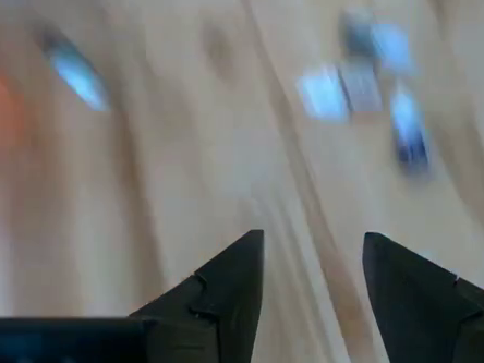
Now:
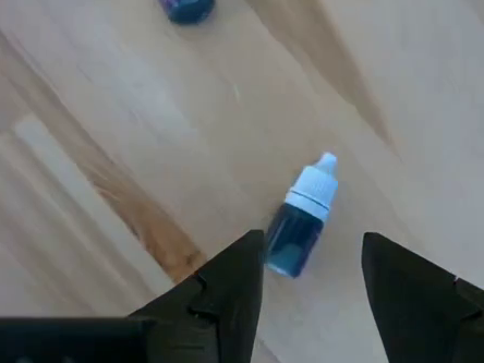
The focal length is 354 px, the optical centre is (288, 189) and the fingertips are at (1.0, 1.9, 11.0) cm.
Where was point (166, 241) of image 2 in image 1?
[344, 298]
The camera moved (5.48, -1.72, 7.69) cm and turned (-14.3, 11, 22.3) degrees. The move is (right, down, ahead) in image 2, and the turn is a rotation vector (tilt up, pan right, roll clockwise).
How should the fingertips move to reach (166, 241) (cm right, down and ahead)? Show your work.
In image 1: (344, 298)
Lens distortion: small
With the camera's turn undone = (344, 298) rotated by (14.3, -11, -22.3) degrees = (295, 192)
Shift in x = 295 - 166 = 129 px
Pixels from centre = 295 - 288 = 7 px
Depth = (focal length * move right - pixels from centre * move ahead) / shift = (354 * 5.48 - 7 * 7.69) / 129 = (1939.92 - 53.83) / 129 = 1886.09 / 129 = 14.6 cm
Right of the camera = (x - centre x) * depth / focal length = (166 - 288) * 14.6 / 354 = -5.0 cm
Down from the camera = (y - centre y) * depth / focal length = (241 - 189) * 14.6 / 354 = 2.1 cm
Offset = (right, down, depth) - fingertips = (-5.0, 2.1, 14.6) - (1.0, 1.9, 11.0) = (-6.0, 0.2, 3.6) cm
If I closed now, would that point be between the fingertips? no
